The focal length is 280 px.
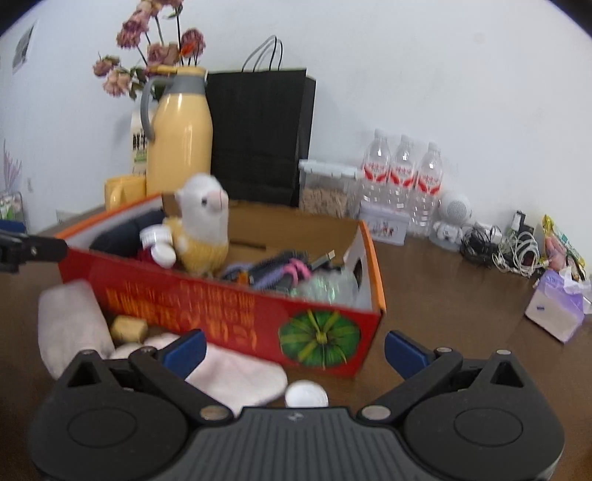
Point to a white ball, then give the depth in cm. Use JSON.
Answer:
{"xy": [306, 394], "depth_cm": 18.0}

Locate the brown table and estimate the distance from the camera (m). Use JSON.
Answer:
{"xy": [444, 296], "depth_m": 0.357}

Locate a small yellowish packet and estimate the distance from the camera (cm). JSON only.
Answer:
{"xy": [128, 328], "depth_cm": 20.3}

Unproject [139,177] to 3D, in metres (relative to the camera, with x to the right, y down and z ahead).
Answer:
(-0.338, -0.193, 0.498)

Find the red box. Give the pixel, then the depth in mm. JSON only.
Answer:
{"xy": [237, 315], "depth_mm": 194}

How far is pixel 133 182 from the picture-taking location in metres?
0.462

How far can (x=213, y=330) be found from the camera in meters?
0.207

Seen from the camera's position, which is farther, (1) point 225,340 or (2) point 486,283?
(2) point 486,283

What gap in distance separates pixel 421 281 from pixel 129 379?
0.403 m

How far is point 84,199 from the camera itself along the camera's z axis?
2.877 feet

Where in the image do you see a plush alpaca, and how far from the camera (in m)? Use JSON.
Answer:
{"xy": [204, 226], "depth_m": 0.282}

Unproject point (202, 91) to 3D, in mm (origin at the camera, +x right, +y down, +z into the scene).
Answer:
(-188, -348, 441)

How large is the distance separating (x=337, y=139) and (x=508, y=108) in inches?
18.13

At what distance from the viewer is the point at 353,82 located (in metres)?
0.530

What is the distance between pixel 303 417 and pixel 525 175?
2.554 ft

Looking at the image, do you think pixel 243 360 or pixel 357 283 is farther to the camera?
pixel 357 283

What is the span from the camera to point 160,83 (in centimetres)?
37.9

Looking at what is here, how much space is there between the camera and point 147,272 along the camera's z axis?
191mm

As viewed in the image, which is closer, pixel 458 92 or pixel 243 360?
pixel 243 360

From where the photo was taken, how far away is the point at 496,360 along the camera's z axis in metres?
0.071

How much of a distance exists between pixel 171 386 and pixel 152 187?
52.0 cm

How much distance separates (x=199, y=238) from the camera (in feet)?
0.953
